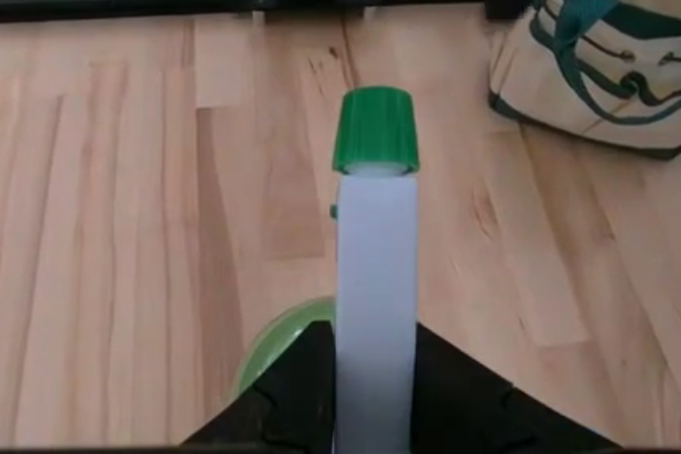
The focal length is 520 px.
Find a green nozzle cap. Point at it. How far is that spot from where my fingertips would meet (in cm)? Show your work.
Where the fingertips would meet: pixel (368, 351), depth: about 11.0 cm
Green nozzle cap: pixel (378, 120), depth: about 8.8 cm
Ahead = object depth - fingertip depth = 8.8 - 11.0 = -2.2 cm
Right of the fingertips: about 0.0 cm
Down from the fingertips: about -4.3 cm
Straight-line distance = sqrt(ahead^2 + right^2 + down^2) = sqrt((-2.2)^2 + 0.0^2 + (-4.3)^2) = 4.8 cm
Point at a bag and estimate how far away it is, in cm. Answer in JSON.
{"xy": [645, 48], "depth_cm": 33.2}
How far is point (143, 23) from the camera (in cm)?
48.2
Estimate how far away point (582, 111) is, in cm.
39.9
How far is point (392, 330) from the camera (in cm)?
8.9
